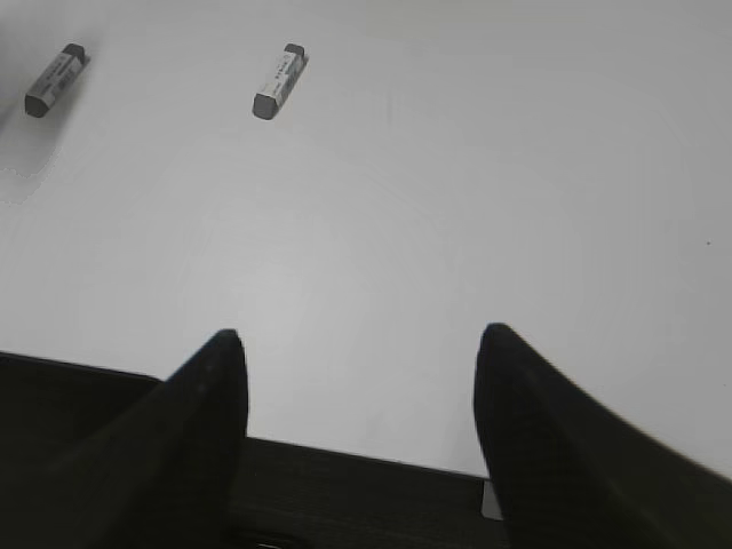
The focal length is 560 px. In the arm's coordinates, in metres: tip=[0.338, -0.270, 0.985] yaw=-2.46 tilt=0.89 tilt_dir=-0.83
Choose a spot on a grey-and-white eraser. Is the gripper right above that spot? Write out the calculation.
Grey-and-white eraser: at (272, 94)
Where the gripper would land: (385, 469)
Gap right in the picture: about -0.073 m
Gap up in the picture: about 0.253 m
Picture right, in the arm's axes = (cos(yaw), sin(yaw)) = (cos(-2.46), sin(-2.46)) = (-0.777, -0.630)
Picture up, in the arm's axes = (-sin(yaw), cos(yaw)) = (0.630, -0.777)
Move = gap right * picture right + gap up * picture up = -0.073 * (-0.777, -0.630) + 0.253 * (0.630, -0.777) = (0.216, -0.151) m
Target = tip + move = (0.338, -0.270) + (0.216, -0.151) = (0.554, -0.421) m
Length of the move = sqrt(0.216^2 + (-0.151)^2) = 0.264 m
Lined up (within 0.02 m)? 0.264 >= 0.02, so no
